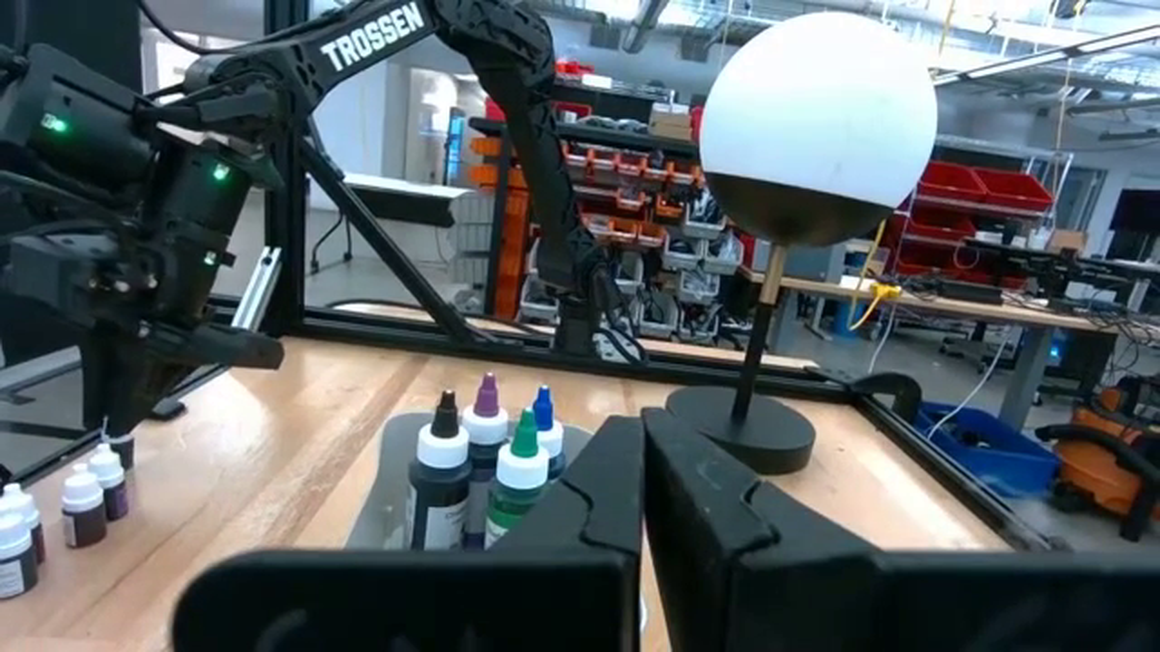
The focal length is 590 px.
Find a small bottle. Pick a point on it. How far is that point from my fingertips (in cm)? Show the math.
Where the fingertips would meet: at (642, 429), depth ≈ 10.9 cm
Small bottle: at (441, 468), depth ≈ 31.9 cm
Ahead = object depth - fingertip depth = 31.9 - 10.9 = 21.0 cm
Right of the fingertips ≈ -8.9 cm
Down from the fingertips ≈ 5.7 cm
Total distance = sqrt(ahead^2 + right^2 + down^2) = sqrt(21.0^2 + (-8.9)^2 + 5.7^2) = 23.5 cm
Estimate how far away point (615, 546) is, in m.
0.059
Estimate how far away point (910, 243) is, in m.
3.633
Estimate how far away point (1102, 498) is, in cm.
223.6
